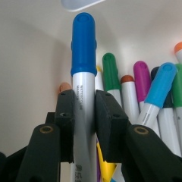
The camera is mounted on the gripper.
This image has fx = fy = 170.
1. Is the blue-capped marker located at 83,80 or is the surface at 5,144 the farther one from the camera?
The blue-capped marker located at 83,80 is farther.
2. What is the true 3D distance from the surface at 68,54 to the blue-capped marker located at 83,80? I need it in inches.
My estimate is 4 inches.
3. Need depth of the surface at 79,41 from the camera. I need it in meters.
The depth is 0.11 meters.
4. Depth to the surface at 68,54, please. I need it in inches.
Roughly 7 inches from the viewpoint.
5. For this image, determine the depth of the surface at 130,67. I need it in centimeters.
It's about 20 centimeters away.
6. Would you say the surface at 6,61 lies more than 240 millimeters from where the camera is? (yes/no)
No
